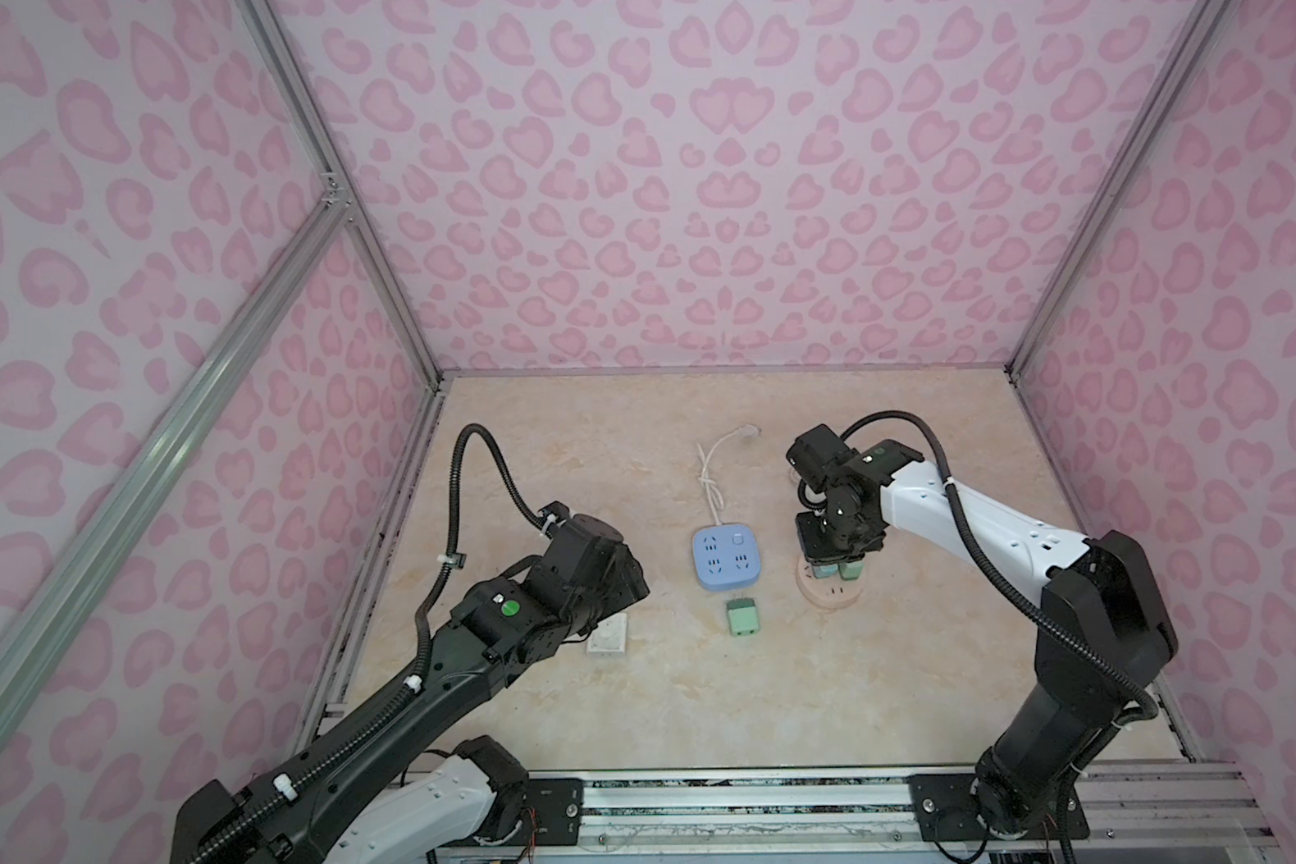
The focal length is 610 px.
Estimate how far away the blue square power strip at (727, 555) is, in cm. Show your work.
Actual size ≈ 9.6 cm
Opposite edges: (722, 524), (732, 586)
Size in the image = √((732 - 722)² + (586 - 524)²) = 63 px
Distance from the camera = focal length × actual size / size in the image = 610 × 9.6 / 63 = 93.0 cm
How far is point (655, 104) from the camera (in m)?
0.89
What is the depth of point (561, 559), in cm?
58.8
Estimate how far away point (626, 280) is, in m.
1.10
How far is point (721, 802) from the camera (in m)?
0.77
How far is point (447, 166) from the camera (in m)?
0.94
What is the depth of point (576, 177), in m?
0.96
